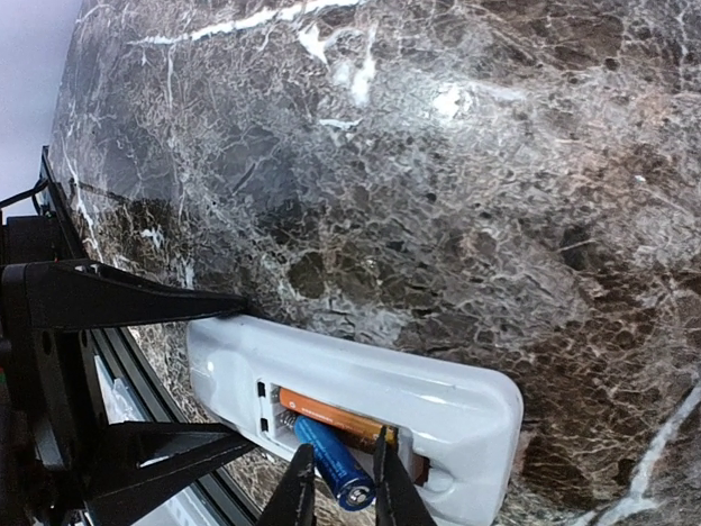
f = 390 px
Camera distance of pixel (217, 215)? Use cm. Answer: About 15.8cm from the camera.
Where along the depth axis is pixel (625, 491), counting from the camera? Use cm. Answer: It's about 7.2cm away.
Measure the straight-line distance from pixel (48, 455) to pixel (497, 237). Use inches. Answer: Best guess: 6.0in.
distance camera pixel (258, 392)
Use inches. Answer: Approximately 4.7in.
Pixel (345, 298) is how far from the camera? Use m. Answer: Looks like 0.121m.
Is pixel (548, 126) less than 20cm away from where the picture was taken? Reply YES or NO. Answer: YES
